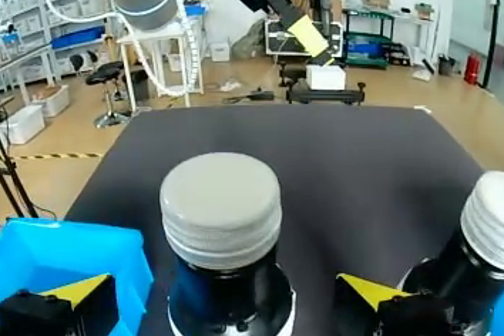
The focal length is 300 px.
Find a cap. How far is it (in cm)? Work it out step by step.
Location: (218, 197)
Edges: (162, 217), (279, 204)
Size in the image = sqrt((279 - 162)^2 + (217 - 204)^2) = 118 px
Actual size: about 3.6 cm
Distance from the camera = focal length * actual size / size in the image = 300 * 3.6 / 118 = 9.2 cm
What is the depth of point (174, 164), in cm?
46.5
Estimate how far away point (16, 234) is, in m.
0.254
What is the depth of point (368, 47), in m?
3.425
